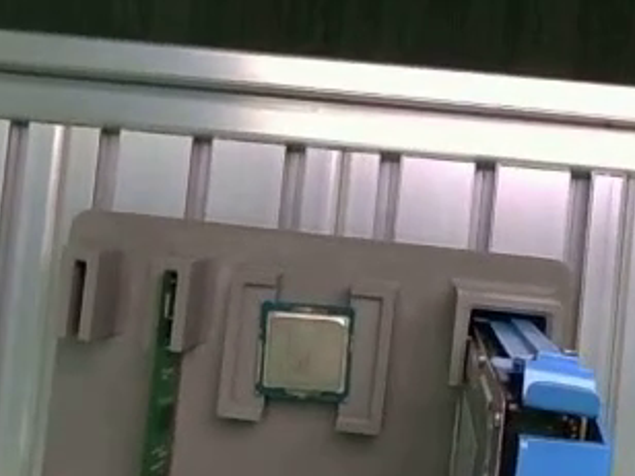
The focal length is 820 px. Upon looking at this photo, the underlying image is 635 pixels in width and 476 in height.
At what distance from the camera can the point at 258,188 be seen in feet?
1.133

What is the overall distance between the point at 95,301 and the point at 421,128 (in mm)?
145

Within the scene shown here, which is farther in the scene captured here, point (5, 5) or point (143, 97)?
point (5, 5)

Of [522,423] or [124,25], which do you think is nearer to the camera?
[522,423]

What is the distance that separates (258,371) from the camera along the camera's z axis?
0.329 metres

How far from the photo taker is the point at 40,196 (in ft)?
1.178

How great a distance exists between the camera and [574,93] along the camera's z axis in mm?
324

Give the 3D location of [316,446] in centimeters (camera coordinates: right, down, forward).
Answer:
(0.0, 8.3, 33.7)

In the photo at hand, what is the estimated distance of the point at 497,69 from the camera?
1100 mm

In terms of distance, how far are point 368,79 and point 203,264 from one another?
3.96 inches

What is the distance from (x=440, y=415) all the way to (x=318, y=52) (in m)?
0.878

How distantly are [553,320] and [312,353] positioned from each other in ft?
0.310

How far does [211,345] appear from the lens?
1.120ft

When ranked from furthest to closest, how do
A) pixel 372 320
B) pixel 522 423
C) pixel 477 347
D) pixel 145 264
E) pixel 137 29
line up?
pixel 137 29
pixel 145 264
pixel 372 320
pixel 477 347
pixel 522 423

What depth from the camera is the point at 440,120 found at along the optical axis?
335 mm

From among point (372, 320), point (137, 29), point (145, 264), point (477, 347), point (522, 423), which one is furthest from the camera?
point (137, 29)

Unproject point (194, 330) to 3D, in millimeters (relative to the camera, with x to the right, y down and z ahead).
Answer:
(-47, 36, 331)

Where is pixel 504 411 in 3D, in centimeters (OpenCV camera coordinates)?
(4.2, 3.9, 18.2)

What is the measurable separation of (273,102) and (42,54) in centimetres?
10.0

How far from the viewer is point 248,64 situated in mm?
344

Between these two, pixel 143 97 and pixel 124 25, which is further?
pixel 124 25

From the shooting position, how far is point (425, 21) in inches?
43.86

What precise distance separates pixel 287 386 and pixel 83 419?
0.290ft
